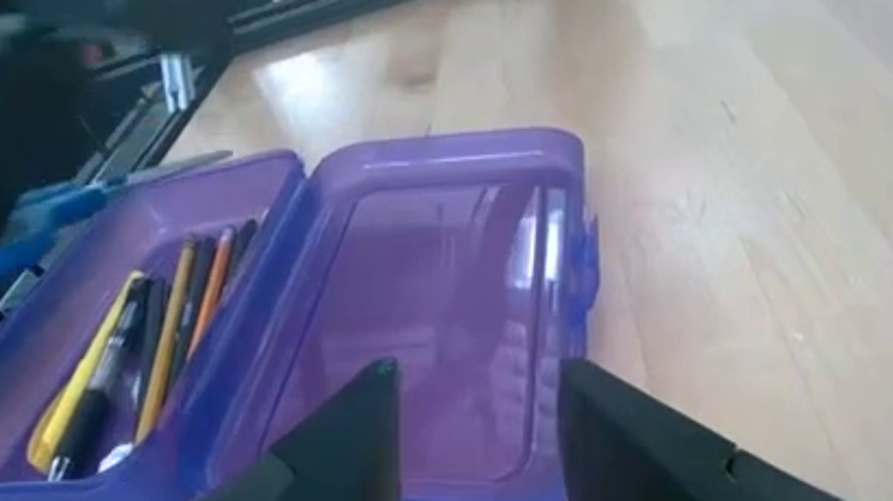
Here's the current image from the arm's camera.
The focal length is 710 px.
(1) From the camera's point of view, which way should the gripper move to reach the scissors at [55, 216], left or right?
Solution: left
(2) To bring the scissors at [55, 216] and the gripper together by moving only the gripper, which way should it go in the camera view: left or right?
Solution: left
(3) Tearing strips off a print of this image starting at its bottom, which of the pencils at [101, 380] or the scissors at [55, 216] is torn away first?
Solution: the pencils
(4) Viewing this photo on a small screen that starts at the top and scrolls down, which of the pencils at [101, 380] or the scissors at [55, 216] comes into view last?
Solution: the pencils
